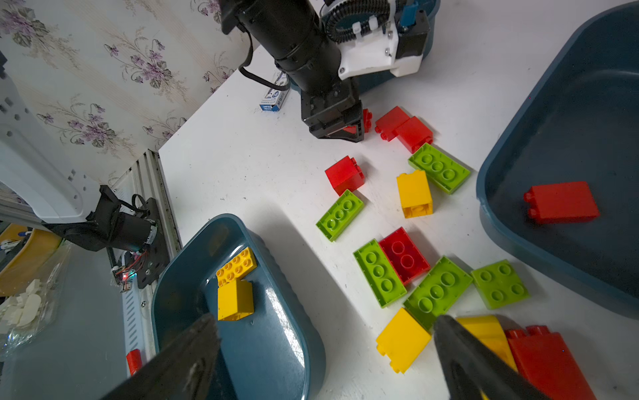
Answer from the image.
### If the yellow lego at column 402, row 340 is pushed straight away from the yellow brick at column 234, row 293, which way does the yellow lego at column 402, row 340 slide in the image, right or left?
Right.

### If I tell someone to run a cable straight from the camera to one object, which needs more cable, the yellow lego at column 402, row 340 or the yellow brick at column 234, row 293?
The yellow brick.

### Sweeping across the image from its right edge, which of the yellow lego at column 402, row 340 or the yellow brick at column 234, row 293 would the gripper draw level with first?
The yellow lego.

